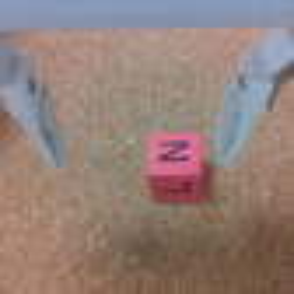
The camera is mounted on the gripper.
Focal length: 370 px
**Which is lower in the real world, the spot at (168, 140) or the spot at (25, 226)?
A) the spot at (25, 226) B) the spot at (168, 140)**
A

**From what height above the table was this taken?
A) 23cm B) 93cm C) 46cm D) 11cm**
A

